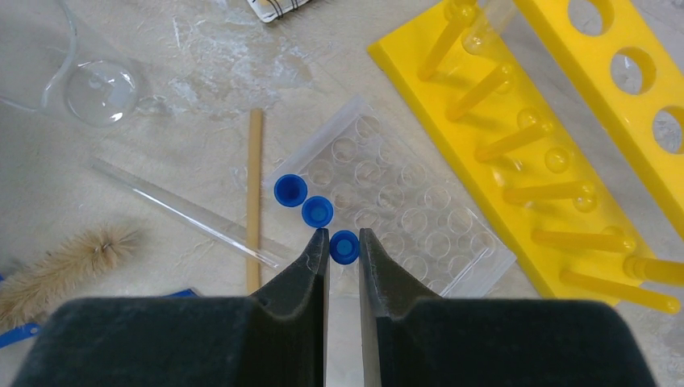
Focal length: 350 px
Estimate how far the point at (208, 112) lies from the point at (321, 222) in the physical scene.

Around 5.2 inches

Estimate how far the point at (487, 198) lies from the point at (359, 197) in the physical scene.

Around 3.2 inches

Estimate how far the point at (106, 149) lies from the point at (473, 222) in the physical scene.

Around 9.5 inches

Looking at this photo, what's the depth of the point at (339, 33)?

Around 9.3 inches

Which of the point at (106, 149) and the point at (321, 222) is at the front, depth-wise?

The point at (321, 222)

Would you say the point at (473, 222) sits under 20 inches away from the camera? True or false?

True

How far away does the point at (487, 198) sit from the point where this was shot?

Around 8.8 inches

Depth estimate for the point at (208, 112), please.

Around 8.9 inches

